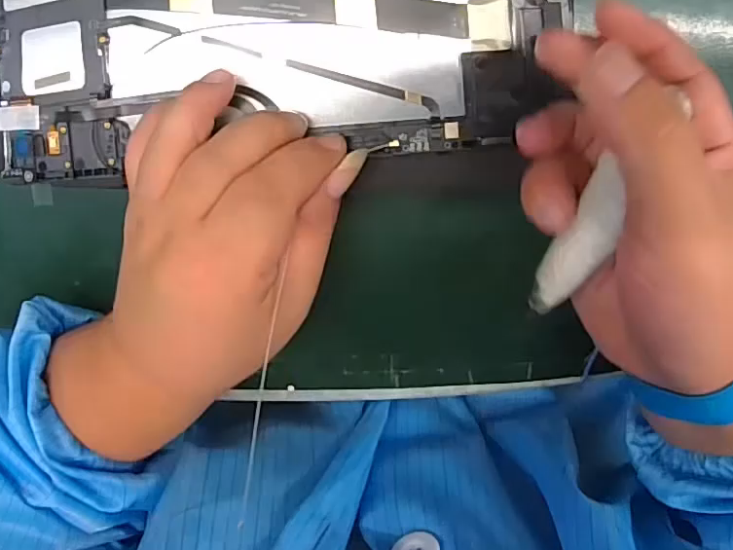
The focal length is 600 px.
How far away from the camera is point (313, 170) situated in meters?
0.19

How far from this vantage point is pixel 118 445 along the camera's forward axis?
8.55 inches

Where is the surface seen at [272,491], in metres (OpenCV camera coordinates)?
(-0.036, 0.087, 0.225)

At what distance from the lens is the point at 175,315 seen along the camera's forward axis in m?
0.19

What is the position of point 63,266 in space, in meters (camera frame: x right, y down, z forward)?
(-0.147, 0.001, 0.266)

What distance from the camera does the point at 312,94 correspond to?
0.701 feet

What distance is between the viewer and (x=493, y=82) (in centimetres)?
20.8

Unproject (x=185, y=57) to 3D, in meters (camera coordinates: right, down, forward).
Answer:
(-0.070, -0.081, 0.210)

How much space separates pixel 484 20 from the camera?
0.20 metres

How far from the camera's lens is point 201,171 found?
0.611 feet

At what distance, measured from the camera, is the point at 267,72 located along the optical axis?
212mm

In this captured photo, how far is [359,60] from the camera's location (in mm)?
208
